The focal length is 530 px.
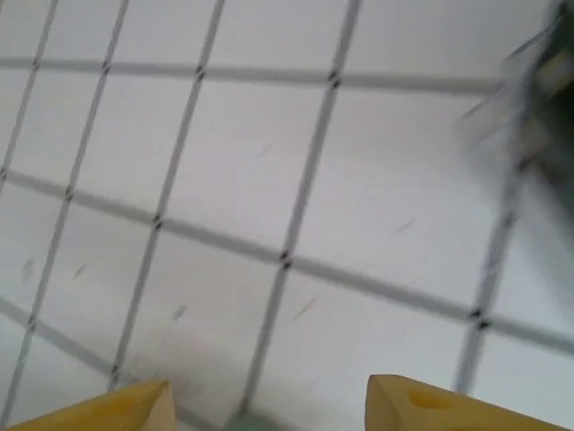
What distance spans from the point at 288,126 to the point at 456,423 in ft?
0.77

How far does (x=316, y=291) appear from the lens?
26.7 cm

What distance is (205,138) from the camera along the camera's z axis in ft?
1.06

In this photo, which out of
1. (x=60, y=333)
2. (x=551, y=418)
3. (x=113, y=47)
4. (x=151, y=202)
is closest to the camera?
(x=551, y=418)

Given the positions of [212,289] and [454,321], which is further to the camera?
[212,289]

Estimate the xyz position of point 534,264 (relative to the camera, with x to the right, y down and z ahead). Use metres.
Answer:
(0.100, 0.020, 0.218)

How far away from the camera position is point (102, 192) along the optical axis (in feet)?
1.21

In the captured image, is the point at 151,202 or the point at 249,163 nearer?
the point at 249,163

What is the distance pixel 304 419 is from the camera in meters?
0.26

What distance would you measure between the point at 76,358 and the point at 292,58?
9.51 inches

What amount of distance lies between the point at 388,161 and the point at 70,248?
0.24 metres

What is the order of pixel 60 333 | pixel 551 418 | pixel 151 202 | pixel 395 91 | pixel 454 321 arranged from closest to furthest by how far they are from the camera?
pixel 551 418
pixel 454 321
pixel 395 91
pixel 151 202
pixel 60 333

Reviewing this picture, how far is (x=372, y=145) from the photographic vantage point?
0.27 meters

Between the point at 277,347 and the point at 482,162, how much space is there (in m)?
0.13

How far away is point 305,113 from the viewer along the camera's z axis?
0.29m

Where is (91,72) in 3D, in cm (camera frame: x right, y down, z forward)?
(-15.2, -11.1, 40.0)

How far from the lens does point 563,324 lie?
210 millimetres

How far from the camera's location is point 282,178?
28.9cm

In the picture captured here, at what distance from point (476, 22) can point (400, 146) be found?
0.07 metres

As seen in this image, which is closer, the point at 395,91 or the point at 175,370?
the point at 395,91

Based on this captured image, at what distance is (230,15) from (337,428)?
249 millimetres

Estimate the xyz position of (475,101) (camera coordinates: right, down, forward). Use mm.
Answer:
(85, -52, 243)

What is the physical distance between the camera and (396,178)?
256 mm
